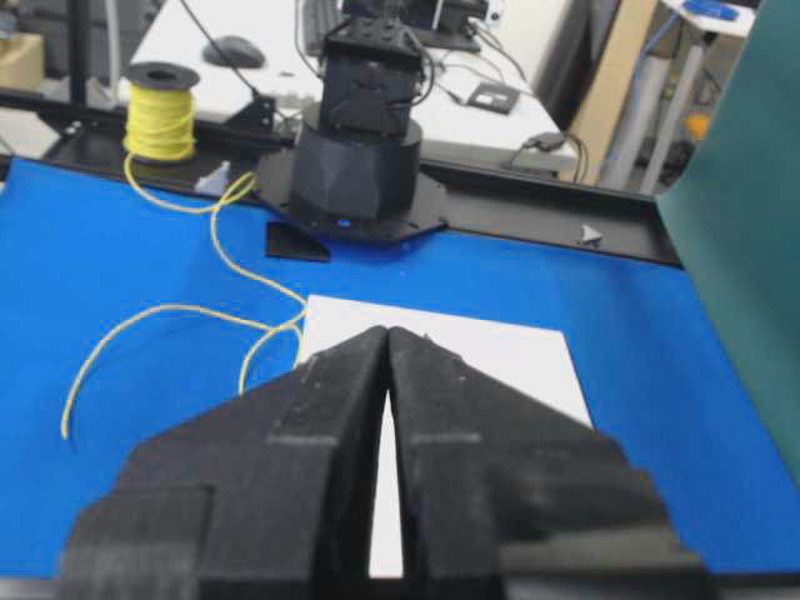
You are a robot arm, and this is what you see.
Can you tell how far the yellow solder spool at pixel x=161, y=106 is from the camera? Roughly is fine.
Around 31 in.
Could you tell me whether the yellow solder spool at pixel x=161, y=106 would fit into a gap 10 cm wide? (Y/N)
Y
